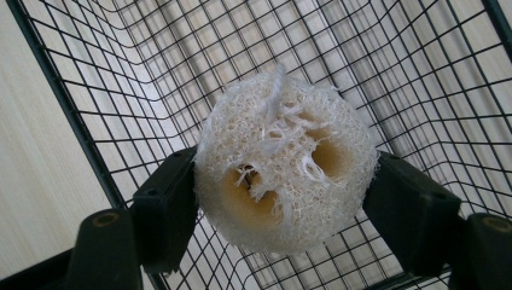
Input: Is the width of the loofah smaller than 3 inches?
A) Yes
B) No
Output: A
Input: If the robot picked up the loofah, which horizontal direction would it need to carry it to reach the basket near (141, 59)?
A) right
B) left
Output: B
Input: From what you can see on screen, is the basket near (141, 59) up or down from the loofah?
A) down
B) up
Output: B
Input: Looking at the basket near (141, 59), would the loofah have to come closer to the camera or go farther from it to end up there?
A) farther
B) closer
Output: A
